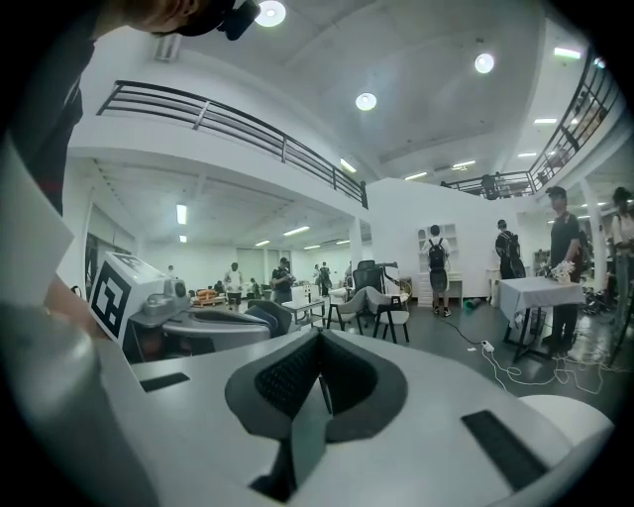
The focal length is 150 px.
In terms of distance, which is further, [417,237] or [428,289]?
[417,237]

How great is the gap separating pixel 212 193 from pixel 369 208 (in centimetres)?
457.5

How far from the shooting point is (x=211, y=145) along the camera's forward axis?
1.50 m

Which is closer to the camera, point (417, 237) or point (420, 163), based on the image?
point (417, 237)

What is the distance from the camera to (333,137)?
4.46 m

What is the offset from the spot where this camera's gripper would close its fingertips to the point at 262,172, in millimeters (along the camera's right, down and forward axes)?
(-892, -1329, 1986)

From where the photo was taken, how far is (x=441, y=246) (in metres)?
2.75

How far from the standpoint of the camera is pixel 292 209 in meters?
3.78

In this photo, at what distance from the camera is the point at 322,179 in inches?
146.07

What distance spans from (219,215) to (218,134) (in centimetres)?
237.0

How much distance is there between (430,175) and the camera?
7.05 meters

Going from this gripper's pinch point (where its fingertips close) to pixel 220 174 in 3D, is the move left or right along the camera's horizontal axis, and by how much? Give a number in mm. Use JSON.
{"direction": "left", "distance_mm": 1459}

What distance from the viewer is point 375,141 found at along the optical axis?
17.463ft

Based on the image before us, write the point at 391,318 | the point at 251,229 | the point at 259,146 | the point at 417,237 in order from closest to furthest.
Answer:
the point at 391,318 → the point at 259,146 → the point at 417,237 → the point at 251,229

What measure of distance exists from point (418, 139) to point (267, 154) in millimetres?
6668

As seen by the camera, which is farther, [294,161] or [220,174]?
[294,161]

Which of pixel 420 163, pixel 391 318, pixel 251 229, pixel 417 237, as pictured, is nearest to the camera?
pixel 391 318

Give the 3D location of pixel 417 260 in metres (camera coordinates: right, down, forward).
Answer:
(2.710, 0.183, 3.725)

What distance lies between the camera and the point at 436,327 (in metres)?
2.02

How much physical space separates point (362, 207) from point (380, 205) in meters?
0.72

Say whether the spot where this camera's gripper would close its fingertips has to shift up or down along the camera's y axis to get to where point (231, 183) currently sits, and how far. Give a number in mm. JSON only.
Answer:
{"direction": "up", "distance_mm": 1416}

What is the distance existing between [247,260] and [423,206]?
23.759ft

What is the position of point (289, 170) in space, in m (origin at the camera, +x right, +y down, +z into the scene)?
(-0.536, -1.504, 2.468)

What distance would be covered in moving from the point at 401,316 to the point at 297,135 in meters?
4.67

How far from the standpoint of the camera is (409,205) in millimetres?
3926

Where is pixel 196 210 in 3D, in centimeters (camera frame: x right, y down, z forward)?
(-318.7, -114.0, 317.0)

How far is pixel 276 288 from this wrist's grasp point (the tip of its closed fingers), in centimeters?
365.7
